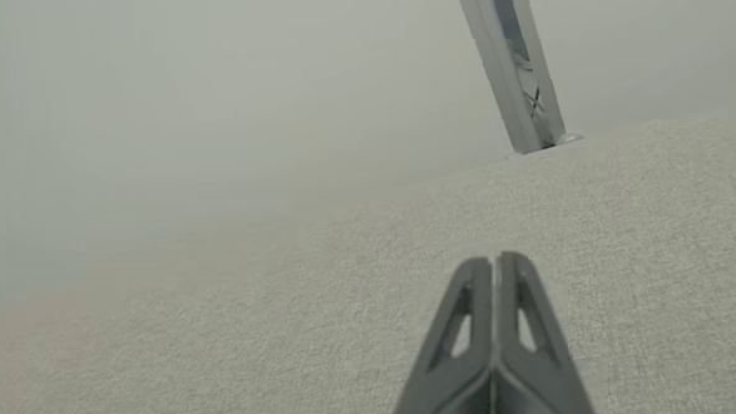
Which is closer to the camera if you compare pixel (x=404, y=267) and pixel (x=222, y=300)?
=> pixel (x=404, y=267)
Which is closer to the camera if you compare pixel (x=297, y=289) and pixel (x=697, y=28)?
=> pixel (x=297, y=289)
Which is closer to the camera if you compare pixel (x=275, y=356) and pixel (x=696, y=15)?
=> pixel (x=275, y=356)
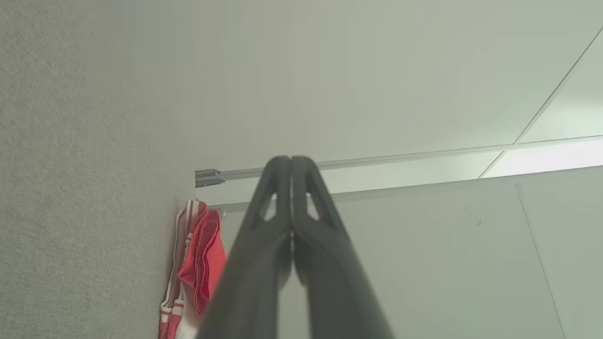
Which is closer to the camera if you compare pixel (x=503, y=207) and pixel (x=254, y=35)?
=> pixel (x=254, y=35)
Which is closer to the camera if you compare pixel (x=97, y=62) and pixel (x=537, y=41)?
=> pixel (x=97, y=62)
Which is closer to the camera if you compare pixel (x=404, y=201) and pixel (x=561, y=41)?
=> pixel (x=561, y=41)
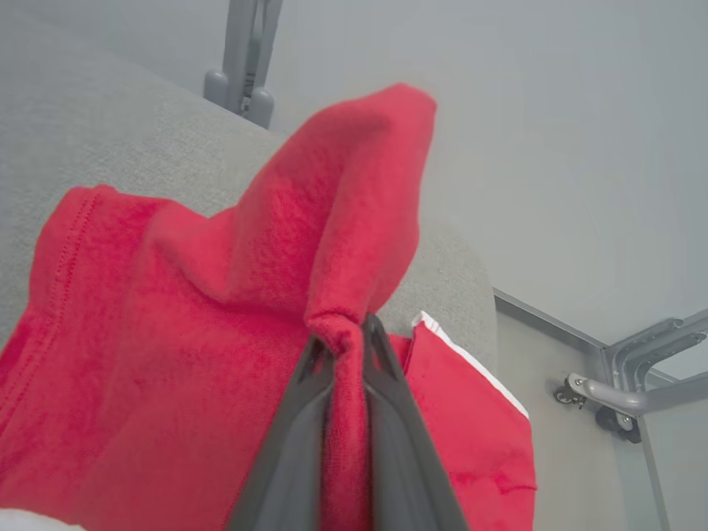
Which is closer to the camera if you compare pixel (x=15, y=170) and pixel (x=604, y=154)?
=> pixel (x=15, y=170)
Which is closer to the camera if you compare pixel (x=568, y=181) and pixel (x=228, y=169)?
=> pixel (x=228, y=169)
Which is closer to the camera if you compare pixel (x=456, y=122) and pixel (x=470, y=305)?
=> pixel (x=470, y=305)
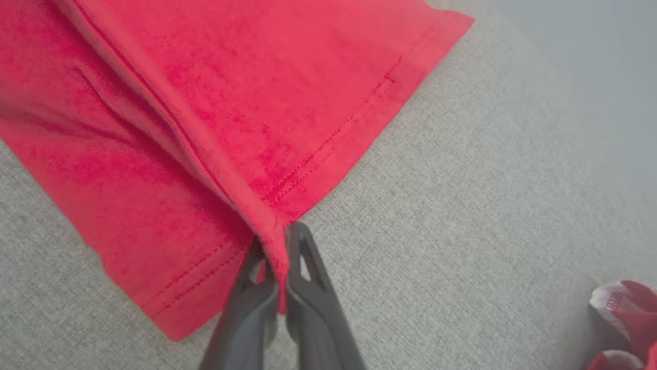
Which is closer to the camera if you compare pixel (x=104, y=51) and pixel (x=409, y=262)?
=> pixel (x=104, y=51)
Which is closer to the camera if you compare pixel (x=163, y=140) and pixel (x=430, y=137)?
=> pixel (x=163, y=140)
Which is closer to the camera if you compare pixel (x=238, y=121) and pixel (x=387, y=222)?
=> pixel (x=238, y=121)
